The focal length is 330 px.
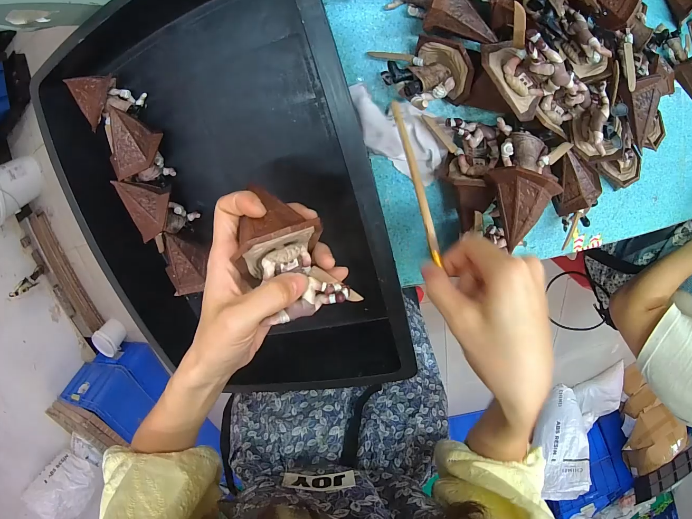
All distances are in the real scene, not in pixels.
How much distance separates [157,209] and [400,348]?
284 mm

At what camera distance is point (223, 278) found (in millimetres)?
203

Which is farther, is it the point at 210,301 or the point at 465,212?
the point at 465,212

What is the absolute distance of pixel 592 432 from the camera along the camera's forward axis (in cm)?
132.8

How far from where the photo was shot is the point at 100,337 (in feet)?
4.267

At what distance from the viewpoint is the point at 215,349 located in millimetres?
190

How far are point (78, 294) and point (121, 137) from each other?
161.0 cm

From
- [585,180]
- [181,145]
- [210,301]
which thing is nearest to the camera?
[210,301]

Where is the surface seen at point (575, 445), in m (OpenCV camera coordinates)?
(1.209, 0.982, 1.177)

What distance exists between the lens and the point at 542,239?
0.342 metres

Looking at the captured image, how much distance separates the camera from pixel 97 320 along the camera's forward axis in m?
1.422

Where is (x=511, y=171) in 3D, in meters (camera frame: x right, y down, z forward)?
(0.125, -0.065, 0.217)

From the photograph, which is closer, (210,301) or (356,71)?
(210,301)

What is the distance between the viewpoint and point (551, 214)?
12.88 inches

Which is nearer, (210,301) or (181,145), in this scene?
(210,301)

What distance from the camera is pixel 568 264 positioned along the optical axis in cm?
76.4

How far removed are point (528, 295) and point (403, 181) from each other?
0.189 m

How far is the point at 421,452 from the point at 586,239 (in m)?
0.367

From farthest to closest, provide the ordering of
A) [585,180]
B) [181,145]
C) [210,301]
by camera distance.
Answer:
1. [181,145]
2. [585,180]
3. [210,301]

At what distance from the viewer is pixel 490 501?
21.4 centimetres

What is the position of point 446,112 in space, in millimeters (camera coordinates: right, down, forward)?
(98, -139, 279)

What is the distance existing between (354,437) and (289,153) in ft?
1.198

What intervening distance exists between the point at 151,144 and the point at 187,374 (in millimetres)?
222
